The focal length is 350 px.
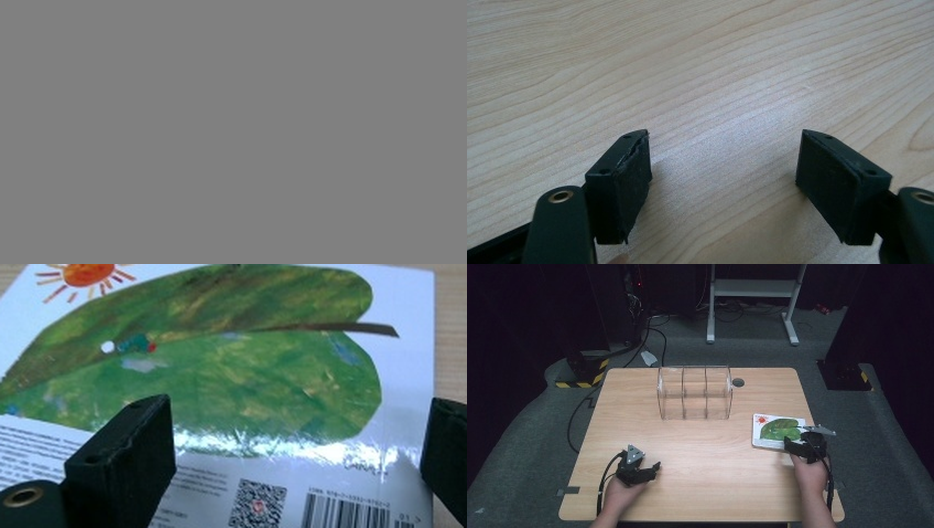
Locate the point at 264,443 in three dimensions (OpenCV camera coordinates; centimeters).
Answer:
(1.0, 1.5, 11.1)

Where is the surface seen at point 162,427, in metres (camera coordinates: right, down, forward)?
(-0.017, 0.007, 0.085)

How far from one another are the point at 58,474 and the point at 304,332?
97 mm

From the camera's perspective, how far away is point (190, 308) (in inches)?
5.83

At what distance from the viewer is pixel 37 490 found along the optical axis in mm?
64

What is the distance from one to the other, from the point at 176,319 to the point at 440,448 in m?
0.107

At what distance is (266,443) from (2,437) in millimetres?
90

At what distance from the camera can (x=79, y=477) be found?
0.064 metres

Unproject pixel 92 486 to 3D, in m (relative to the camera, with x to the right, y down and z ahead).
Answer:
(-0.025, 0.016, 0.064)

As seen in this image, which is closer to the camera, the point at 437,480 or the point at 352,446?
the point at 437,480

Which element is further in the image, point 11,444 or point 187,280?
point 187,280

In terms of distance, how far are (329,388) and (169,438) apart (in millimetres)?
60

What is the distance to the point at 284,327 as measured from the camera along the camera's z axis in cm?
13.8

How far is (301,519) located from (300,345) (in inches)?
2.57

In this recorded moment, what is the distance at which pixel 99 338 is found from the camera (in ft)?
0.472

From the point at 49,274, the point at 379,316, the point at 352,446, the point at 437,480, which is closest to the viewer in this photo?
the point at 437,480

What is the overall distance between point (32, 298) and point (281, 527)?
142 millimetres

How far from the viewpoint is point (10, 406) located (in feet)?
0.435

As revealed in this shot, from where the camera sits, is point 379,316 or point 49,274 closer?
point 379,316

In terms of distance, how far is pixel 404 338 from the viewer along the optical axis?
13.1cm

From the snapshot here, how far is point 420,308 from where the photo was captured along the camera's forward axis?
14.0 cm

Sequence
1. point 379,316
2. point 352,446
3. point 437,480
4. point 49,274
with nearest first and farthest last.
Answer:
1. point 437,480
2. point 352,446
3. point 379,316
4. point 49,274

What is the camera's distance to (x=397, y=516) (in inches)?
3.27
